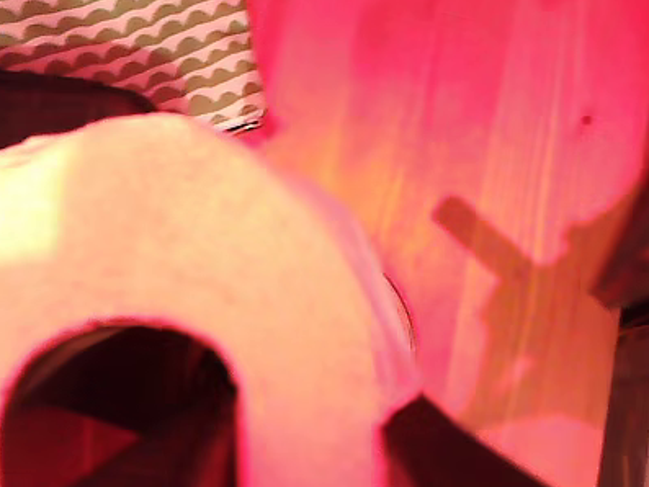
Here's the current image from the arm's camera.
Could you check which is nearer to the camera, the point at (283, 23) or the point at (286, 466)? The point at (286, 466).
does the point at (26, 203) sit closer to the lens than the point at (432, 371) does Yep.
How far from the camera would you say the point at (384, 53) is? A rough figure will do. 46 centimeters.
